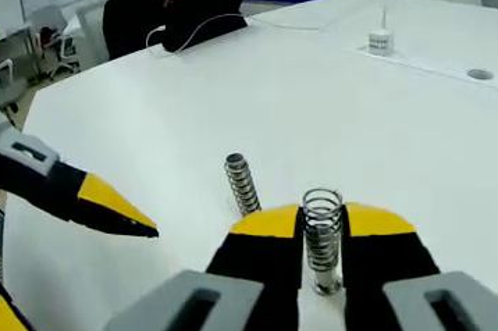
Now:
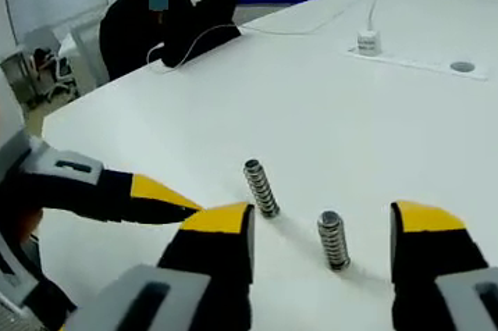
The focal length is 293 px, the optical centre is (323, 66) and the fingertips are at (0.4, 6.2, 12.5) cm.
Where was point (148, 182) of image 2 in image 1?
[99, 185]
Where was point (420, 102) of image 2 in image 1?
[433, 107]
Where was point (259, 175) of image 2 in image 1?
[242, 173]
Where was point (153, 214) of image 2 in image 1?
[100, 220]
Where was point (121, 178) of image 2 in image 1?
[73, 175]
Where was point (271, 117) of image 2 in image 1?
[268, 110]
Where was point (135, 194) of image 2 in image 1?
[83, 195]
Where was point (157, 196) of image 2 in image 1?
[104, 202]
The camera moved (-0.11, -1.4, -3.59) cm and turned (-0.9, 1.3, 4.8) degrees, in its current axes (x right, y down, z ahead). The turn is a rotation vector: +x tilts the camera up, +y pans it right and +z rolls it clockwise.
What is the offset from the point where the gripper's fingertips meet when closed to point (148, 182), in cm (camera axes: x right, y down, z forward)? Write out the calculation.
Same point in image 1: (99, 185)
Lens distortion: too large to triangulate
Depth by eye: about 14.3 cm
Right of the camera: about -10.6 cm
Down from the camera: about 7.0 cm
Offset = (right, down, depth) - fingertips = (-10.6, 7.0, 14.3) - (0.4, 6.2, 12.5) = (-11.0, 0.8, 1.8) cm
Between the fingers? no
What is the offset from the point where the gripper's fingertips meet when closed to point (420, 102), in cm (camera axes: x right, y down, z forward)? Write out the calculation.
Same point in image 1: (433, 107)
Lens distortion: small
Without the rotation = (433, 107) rotated by (0.9, -1.3, -4.8) degrees = (428, 93)
Disparity in y = 93 - 102 = -9 px, too small to triangulate
Depth by eye: about 35.8 cm
Right of the camera: about 12.4 cm
Down from the camera: about 4.5 cm
Offset = (right, down, depth) - fingertips = (12.4, 4.5, 35.8) - (0.4, 6.2, 12.5) = (12.0, -1.7, 23.3) cm
Between the fingers? no
